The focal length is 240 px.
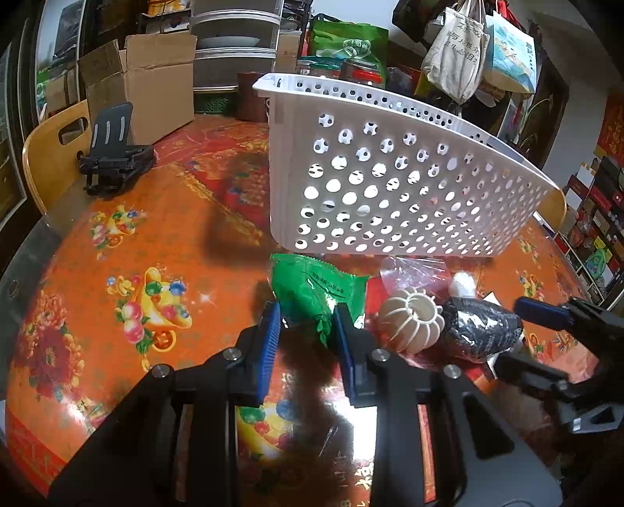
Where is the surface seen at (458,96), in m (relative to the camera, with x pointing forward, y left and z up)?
(0.655, -0.596, 0.592)

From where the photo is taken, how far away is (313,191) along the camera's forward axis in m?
0.139

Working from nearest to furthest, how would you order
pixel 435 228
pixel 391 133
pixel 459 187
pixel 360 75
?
pixel 391 133
pixel 459 187
pixel 435 228
pixel 360 75

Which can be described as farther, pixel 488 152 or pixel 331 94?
pixel 331 94

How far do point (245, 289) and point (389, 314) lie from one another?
0.321 ft

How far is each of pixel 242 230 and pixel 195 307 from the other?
0.084m

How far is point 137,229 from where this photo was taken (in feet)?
0.622

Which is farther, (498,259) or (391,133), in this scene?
(498,259)

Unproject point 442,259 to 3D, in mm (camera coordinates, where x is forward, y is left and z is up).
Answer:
(220, -141, -12)

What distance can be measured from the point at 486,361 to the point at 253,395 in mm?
177

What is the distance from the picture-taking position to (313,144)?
4.60 inches

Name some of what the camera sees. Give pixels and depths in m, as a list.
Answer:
- green foil packet [317, 290]: 0.130 m
- black phone stand [113, 150]: 0.203 m
- cream ribbed ball [412, 321]: 0.123 m
- white perforated basket [390, 187]: 0.137 m

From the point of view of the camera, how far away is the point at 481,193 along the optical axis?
0.456ft

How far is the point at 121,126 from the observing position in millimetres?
201

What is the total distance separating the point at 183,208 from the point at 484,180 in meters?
0.266

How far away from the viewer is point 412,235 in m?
0.173

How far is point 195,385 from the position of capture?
61mm

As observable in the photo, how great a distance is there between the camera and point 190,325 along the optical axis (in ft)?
0.454
